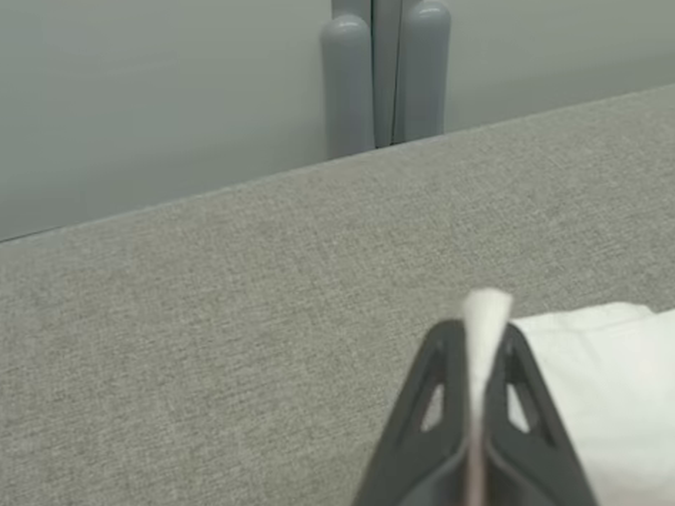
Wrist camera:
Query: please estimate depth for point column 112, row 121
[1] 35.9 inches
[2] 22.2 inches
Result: 2
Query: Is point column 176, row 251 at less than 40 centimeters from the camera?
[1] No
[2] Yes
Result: 2
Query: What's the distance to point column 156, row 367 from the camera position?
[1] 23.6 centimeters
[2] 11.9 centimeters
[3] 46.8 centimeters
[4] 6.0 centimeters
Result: 1
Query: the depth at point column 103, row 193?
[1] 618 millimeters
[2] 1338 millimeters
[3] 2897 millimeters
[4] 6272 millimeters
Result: 1
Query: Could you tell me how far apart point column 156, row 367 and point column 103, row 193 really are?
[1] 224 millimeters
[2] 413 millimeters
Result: 2
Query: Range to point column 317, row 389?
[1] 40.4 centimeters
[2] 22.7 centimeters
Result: 2
